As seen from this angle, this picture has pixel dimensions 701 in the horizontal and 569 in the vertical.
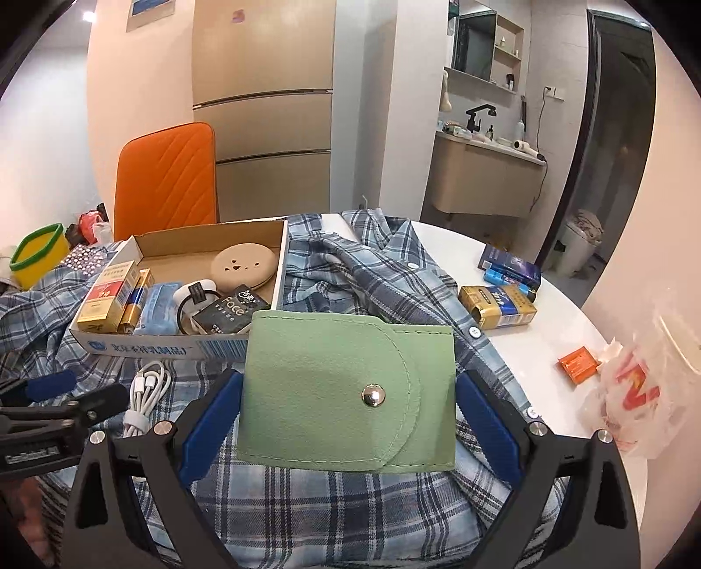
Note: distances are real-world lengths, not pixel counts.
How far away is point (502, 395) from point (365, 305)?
15.0cm

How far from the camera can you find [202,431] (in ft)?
0.23

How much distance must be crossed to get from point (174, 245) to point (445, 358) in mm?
359

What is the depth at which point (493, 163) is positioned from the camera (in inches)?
44.14

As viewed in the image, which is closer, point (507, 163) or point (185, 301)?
point (185, 301)

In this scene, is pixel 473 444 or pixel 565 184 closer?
pixel 473 444

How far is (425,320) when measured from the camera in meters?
0.22

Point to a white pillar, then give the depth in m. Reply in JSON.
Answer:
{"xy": [373, 109], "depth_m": 1.051}

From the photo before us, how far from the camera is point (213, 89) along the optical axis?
25.13 inches

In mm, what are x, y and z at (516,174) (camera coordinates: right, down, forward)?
(929, -674, 1188)

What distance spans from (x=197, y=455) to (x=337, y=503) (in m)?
0.12

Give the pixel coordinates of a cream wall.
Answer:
(140,109)

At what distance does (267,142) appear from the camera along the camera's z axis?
0.84 m

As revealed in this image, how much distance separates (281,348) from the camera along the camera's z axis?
4.39 inches

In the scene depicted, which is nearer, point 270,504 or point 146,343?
point 270,504

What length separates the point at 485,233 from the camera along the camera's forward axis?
1977mm

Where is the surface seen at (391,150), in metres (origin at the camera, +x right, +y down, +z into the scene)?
(0.177, -0.621, 1.030)

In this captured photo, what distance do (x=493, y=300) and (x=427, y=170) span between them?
1.07m

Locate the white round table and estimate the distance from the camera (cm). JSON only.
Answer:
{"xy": [565, 324], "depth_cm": 26.9}

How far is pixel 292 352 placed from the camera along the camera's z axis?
4.36 inches
